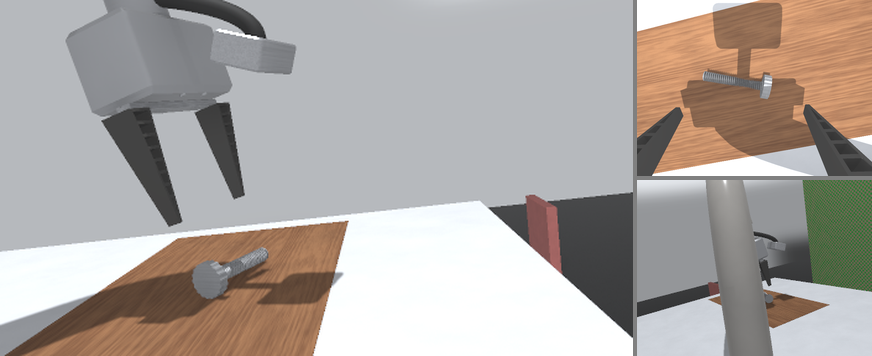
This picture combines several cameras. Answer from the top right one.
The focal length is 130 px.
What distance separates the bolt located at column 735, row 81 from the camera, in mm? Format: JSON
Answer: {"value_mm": 154}
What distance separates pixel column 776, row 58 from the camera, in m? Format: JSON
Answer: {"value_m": 0.164}
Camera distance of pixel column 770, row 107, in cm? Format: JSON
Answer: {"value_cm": 18.6}
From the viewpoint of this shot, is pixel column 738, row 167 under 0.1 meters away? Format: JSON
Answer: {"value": false}
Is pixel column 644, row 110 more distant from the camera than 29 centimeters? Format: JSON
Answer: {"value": false}
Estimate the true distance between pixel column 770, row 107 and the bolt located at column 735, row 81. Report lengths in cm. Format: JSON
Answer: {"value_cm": 6.5}
